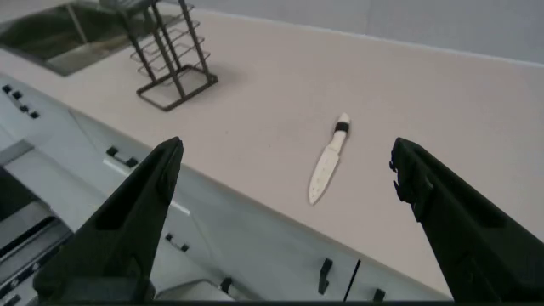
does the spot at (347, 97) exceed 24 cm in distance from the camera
Yes.
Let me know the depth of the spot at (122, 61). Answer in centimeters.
68.2 cm.
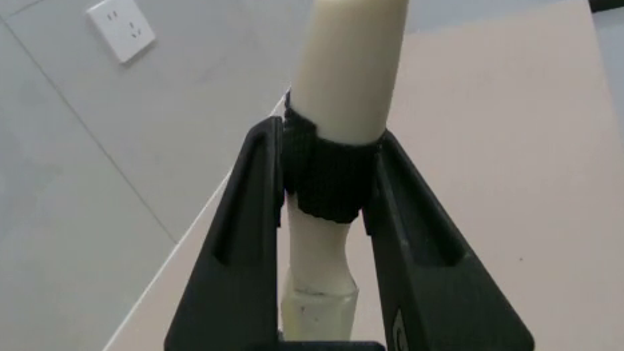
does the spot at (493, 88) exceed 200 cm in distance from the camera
No.
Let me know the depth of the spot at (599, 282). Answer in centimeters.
39.7 cm.
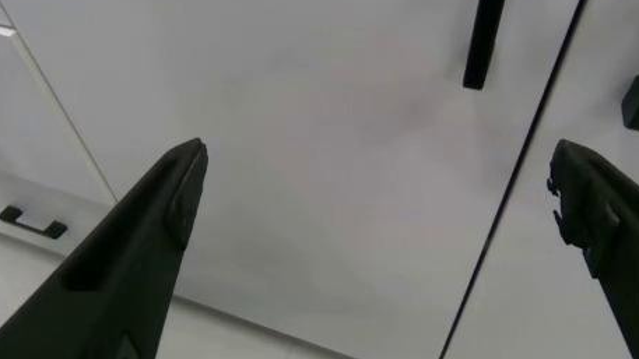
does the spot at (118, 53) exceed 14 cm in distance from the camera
Yes.
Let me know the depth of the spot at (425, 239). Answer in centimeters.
36.0 cm.
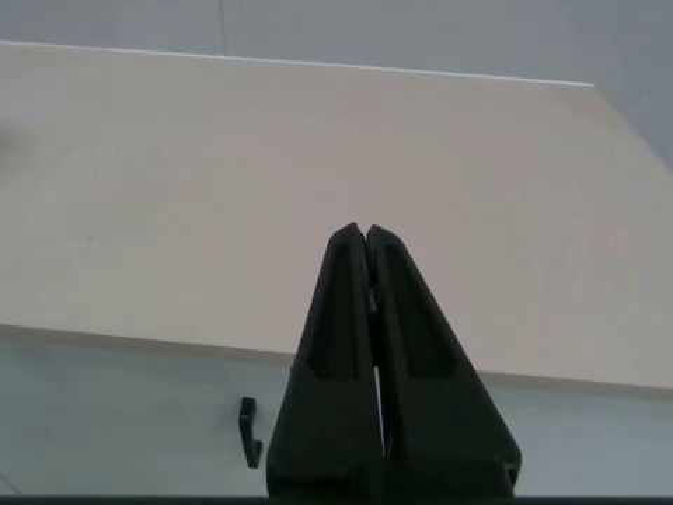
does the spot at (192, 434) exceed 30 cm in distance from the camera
Yes.
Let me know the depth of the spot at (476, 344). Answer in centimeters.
32.5 cm.
